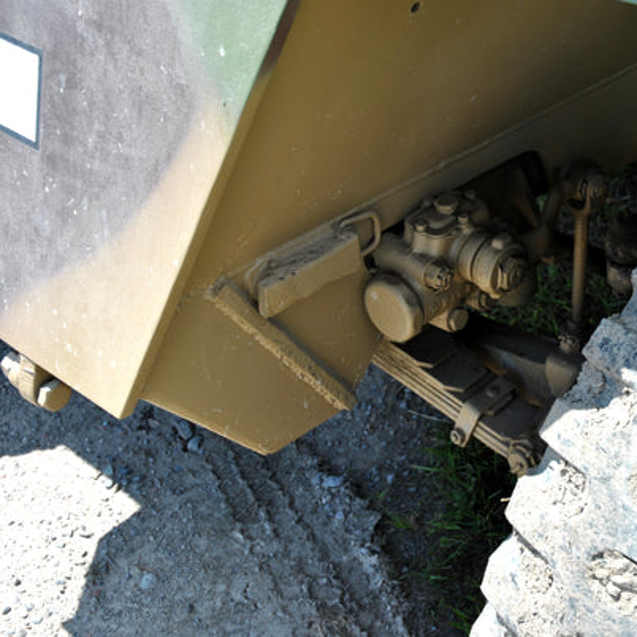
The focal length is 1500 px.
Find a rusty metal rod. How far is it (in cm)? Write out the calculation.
Pixel: (579, 270)
Edge pixels: (575, 327), (582, 214)
Size in the image = √((582 − 575)² + (327 − 214)²) = 113 px
True size ≈ 21.0 cm
Distance = focal length × true size / size in the image = 1500 × 21.0 / 113 = 278.8 cm
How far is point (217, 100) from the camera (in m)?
2.109
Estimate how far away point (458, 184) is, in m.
2.606
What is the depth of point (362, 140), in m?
2.340
